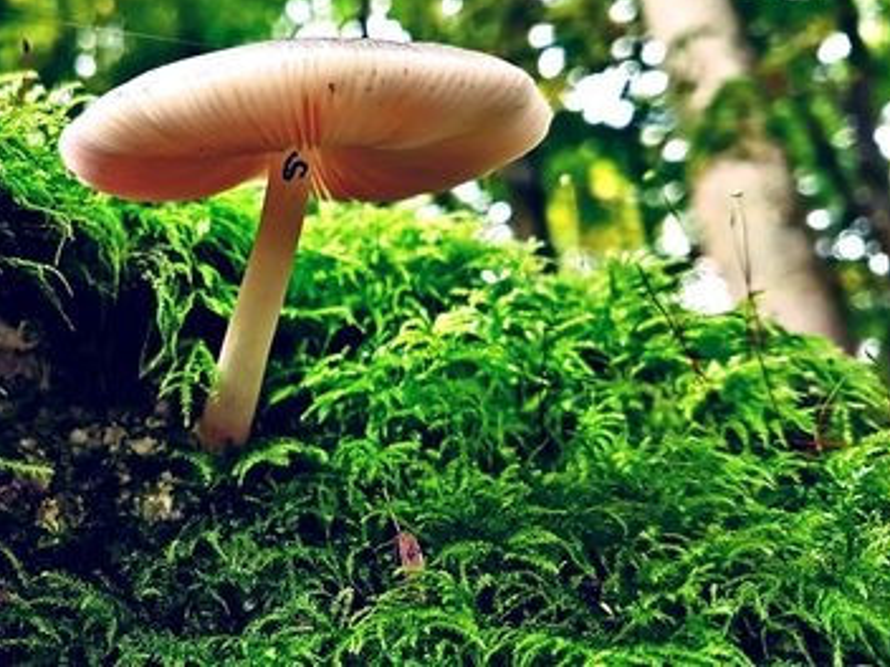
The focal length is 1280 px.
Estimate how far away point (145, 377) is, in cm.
22.6
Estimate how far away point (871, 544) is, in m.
0.207
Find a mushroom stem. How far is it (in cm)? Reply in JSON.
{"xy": [256, 309], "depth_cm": 21.9}
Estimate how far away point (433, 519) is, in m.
0.212
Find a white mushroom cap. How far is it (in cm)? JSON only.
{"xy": [314, 117], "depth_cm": 20.4}
